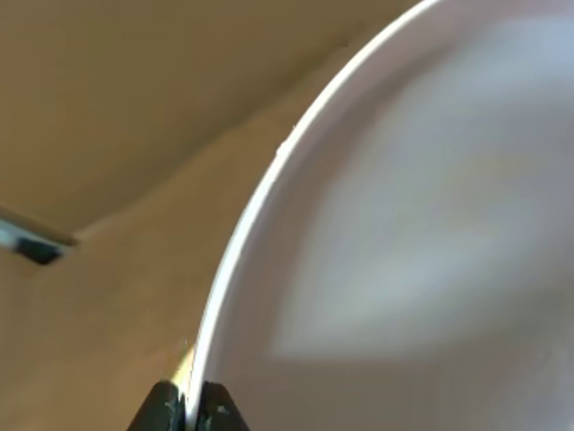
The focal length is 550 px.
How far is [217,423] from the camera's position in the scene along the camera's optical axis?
0.076 metres

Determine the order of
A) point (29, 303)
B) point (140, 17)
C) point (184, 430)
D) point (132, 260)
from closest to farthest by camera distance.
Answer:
point (184, 430), point (140, 17), point (132, 260), point (29, 303)

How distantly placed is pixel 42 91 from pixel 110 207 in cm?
24.7

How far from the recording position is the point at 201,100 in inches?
24.90

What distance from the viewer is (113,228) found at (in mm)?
747

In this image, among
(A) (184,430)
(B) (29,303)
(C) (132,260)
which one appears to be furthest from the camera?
(B) (29,303)

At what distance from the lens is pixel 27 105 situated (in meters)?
0.629

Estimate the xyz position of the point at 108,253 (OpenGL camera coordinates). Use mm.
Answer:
(-244, -52, -720)

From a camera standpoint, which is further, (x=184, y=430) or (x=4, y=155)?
(x=4, y=155)

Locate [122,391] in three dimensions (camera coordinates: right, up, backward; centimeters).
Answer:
(-16.8, -18.0, -53.7)

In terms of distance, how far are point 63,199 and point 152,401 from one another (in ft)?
2.560

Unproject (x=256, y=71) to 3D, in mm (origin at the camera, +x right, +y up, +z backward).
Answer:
(-35, 157, -601)

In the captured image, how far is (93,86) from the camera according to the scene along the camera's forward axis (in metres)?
0.609

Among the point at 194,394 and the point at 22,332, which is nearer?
the point at 194,394

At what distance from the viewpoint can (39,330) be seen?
2.485 ft

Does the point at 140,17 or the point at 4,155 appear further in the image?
the point at 4,155

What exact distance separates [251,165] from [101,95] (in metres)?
0.205

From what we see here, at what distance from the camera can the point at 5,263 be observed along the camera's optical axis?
0.856 metres

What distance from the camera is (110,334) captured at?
2.004 ft

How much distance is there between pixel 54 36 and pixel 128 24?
84mm

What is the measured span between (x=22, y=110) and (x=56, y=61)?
0.104 m

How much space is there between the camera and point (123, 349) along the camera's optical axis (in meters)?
0.574

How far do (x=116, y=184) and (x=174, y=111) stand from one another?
7.11 inches
